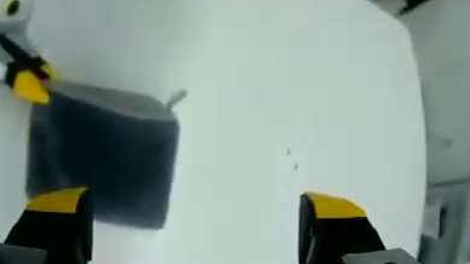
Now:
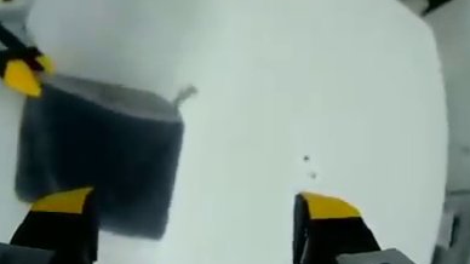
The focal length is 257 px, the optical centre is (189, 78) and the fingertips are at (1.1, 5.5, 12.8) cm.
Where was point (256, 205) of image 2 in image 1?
[245, 197]
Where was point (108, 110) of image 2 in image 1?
[109, 113]
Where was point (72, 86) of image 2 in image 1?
[76, 92]
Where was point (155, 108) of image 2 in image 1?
[151, 110]
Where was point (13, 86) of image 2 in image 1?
[22, 95]
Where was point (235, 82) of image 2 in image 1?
[222, 86]
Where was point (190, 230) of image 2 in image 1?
[189, 221]
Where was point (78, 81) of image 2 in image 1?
[81, 87]
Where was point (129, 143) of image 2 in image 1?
[128, 142]
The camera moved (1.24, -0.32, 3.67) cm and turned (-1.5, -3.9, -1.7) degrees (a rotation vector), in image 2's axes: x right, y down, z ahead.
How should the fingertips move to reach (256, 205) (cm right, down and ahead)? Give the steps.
Same point in image 1: (245, 197)
Lens distortion: too large to triangulate
Estimated depth ≈ 33.2 cm
Right of the camera ≈ 9.7 cm
Down from the camera ≈ 18.4 cm
Offset = (right, down, depth) − fingertips = (9.7, 18.4, 33.2) − (1.1, 5.5, 12.8) = (8.6, 12.9, 20.4) cm
Between the fingers? no
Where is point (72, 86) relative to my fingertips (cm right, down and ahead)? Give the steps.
Same point in image 1: (76, 92)
Lens distortion: small
With the camera's turn undone = (76, 92) rotated by (1.5, 3.9, 1.7) degrees = (96, 82)
Disparity in x = 96 − 72 = 24 px
Pixels from centre = 96 − 189 = -93 px
Depth = (focal length × move right − pixels from centre × move ahead) ÷ disparity = (257 × 1.24 − (-93) × 3.67) ÷ 24 = (318.68 − (-341.31)) ÷ 24 = 659.99 ÷ 24 = 27.5 cm
Right of the camera ≈ -13.6 cm
Down from the camera ≈ 0.9 cm
Offset = (right, down, depth) − fingertips = (-13.6, 0.9, 27.5) − (1.1, 5.5, 12.8) = (-14.7, -4.6, 14.7) cm
Between the fingers? no
